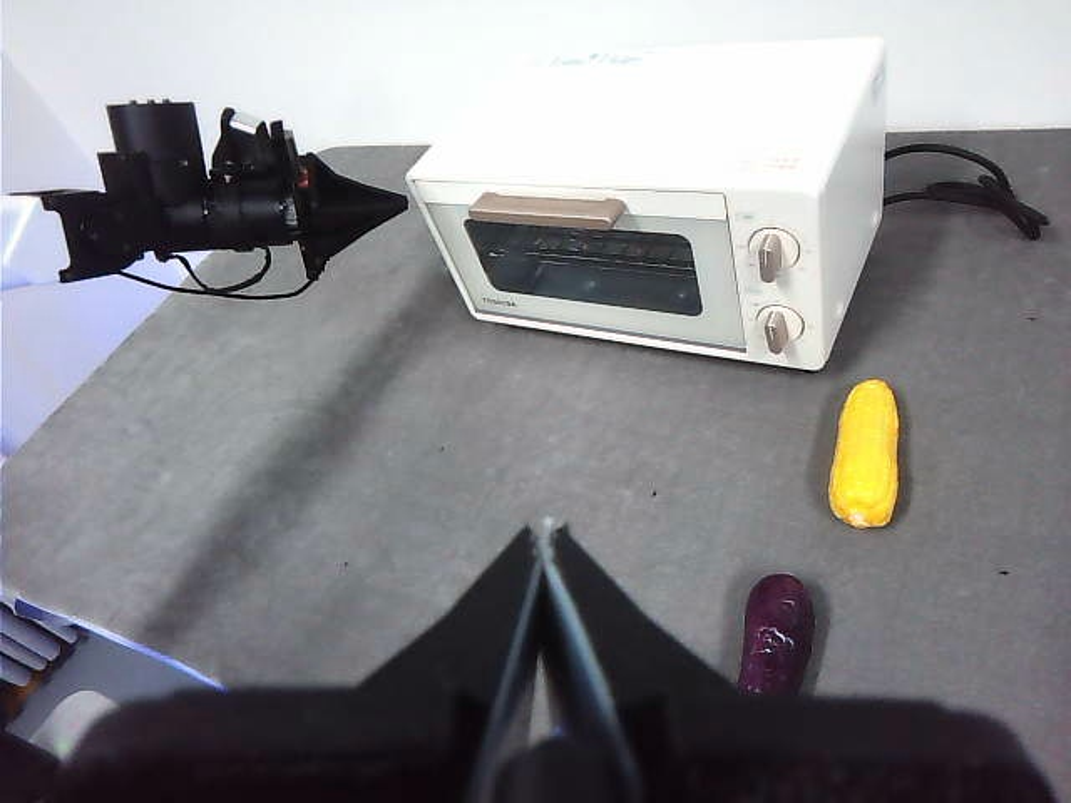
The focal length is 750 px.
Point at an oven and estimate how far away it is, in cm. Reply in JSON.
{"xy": [671, 201], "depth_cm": 55.5}
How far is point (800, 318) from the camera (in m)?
0.59
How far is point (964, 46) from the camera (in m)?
0.76
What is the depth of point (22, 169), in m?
1.39
